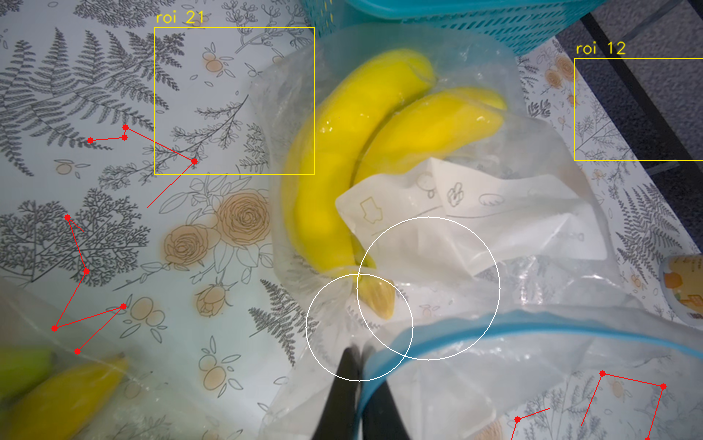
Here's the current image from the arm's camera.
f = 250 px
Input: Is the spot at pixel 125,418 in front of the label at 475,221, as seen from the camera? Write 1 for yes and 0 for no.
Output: 0
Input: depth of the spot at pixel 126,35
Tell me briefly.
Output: I'd estimate 19.8 centimeters.
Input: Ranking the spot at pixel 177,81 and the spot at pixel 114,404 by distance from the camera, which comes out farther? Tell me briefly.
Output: I'd go with the spot at pixel 177,81.
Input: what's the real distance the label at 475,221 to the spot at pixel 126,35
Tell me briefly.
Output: They're about 28.9 centimeters apart.
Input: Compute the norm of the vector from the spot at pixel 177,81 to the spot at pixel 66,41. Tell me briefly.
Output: ~7.7 centimeters
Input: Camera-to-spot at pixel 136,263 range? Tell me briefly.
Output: It's about 16.1 centimeters away.
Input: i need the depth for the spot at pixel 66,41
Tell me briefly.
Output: I'd say 18.5 centimeters.
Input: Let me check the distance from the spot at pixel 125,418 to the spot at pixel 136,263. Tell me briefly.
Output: Just about 8.3 centimeters.
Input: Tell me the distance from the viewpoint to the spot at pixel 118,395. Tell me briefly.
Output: The camera is 14.2 centimeters from the spot at pixel 118,395.
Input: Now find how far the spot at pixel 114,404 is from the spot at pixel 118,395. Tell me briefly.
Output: I'd say 0.4 centimeters.
